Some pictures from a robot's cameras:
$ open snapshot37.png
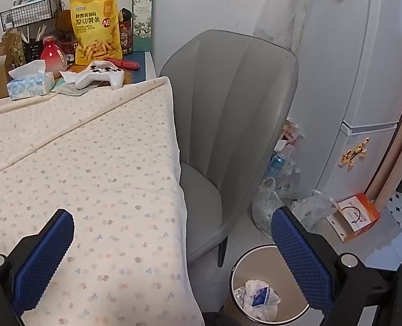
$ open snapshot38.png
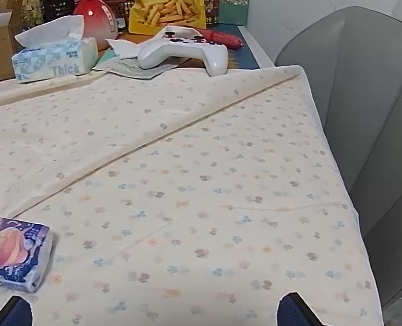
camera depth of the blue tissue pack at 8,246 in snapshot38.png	0.199 meters
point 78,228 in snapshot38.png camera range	0.242 meters
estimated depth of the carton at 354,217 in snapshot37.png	1.138 meters
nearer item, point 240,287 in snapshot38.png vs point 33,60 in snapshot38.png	point 240,287 in snapshot38.png
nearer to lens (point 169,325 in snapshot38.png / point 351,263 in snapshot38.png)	point 169,325 in snapshot38.png
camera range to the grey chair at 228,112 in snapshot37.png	0.719 meters
